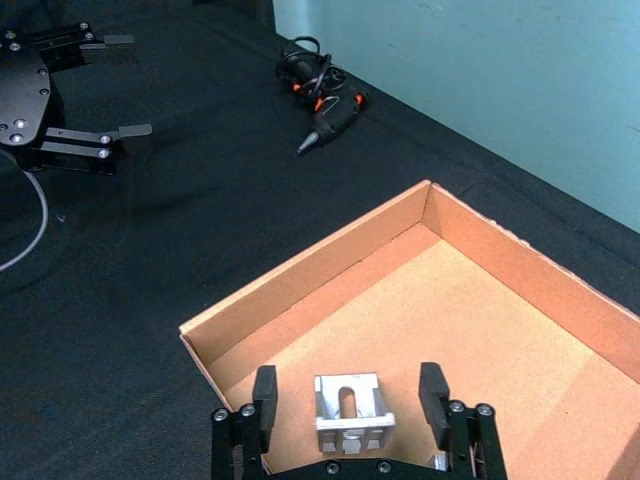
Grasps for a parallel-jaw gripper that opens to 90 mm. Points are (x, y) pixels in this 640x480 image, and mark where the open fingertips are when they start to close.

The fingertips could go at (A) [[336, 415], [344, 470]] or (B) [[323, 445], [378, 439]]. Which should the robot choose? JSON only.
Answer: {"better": "A", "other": "too_narrow"}

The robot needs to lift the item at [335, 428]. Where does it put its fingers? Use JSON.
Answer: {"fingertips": [[349, 413], [353, 473]]}

